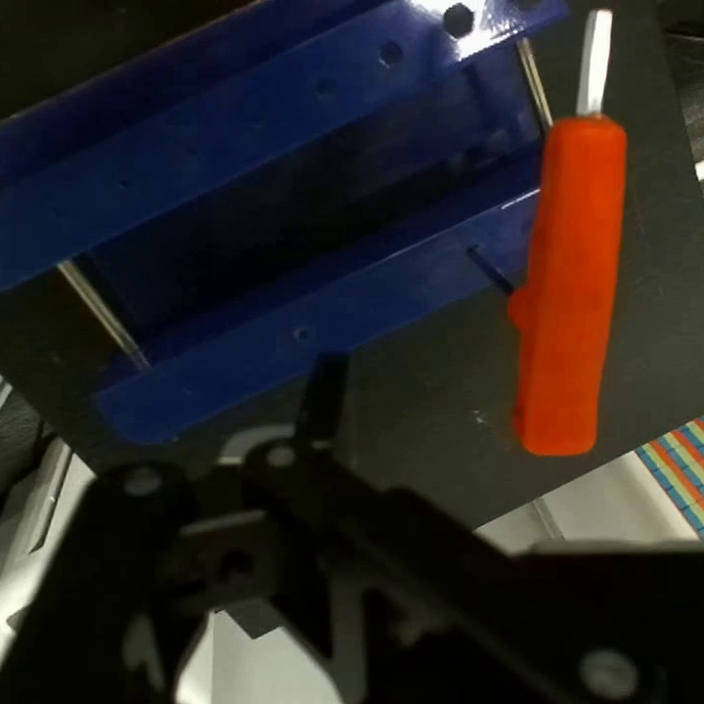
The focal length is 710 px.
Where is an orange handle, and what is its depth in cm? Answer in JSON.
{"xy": [564, 299], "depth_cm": 15.6}
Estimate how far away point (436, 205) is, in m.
0.28
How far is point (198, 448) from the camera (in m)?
0.36
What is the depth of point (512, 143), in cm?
31.1
